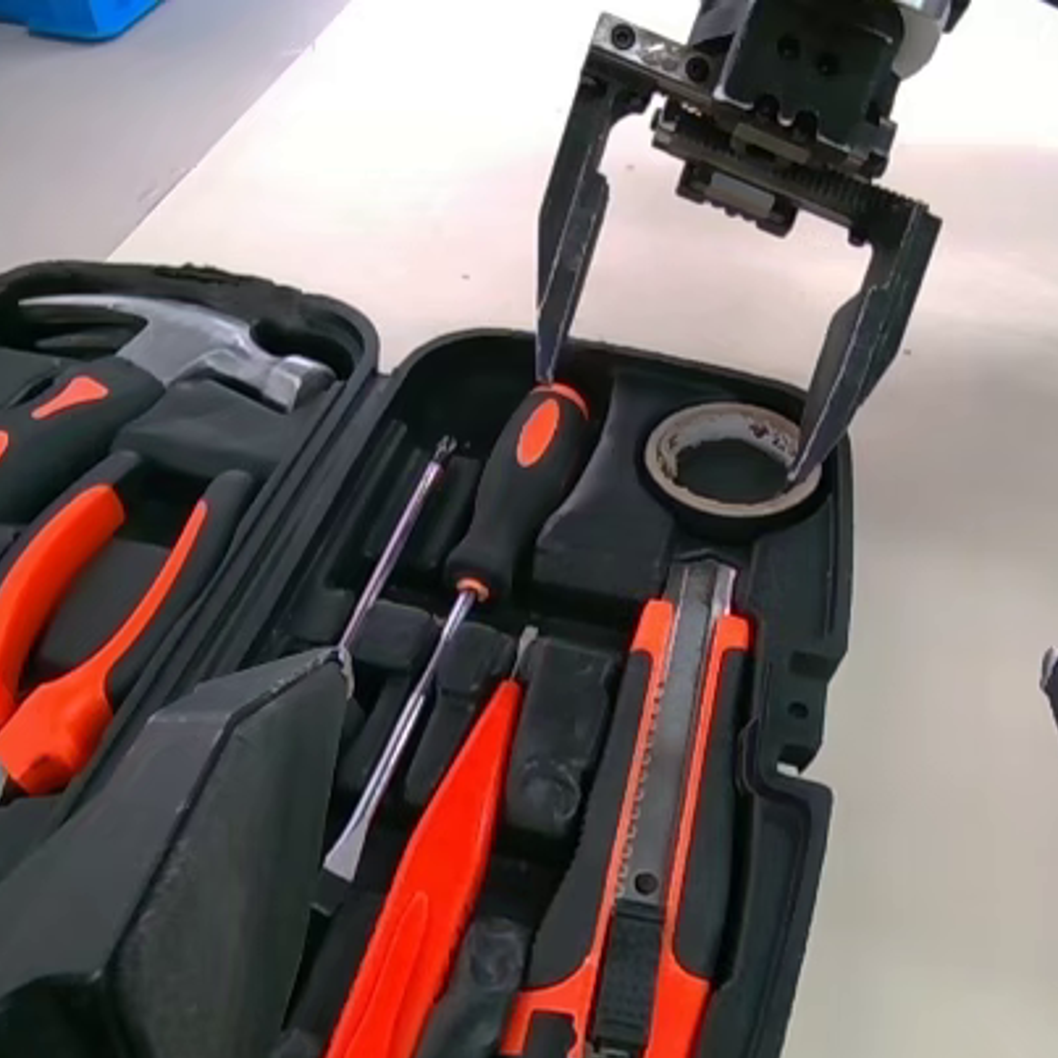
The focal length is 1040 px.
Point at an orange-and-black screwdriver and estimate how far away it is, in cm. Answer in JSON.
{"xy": [607, 1012], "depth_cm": 20.4}
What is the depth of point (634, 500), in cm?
29.0
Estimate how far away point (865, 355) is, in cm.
26.7
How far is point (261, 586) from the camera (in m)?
0.261
